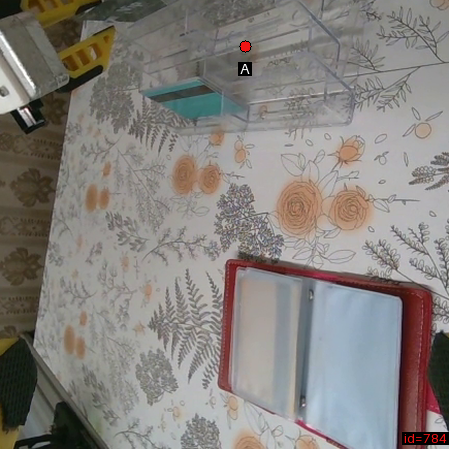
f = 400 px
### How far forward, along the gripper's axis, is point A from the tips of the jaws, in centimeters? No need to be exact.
31 cm.

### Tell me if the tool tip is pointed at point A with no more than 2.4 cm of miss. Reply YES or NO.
NO.

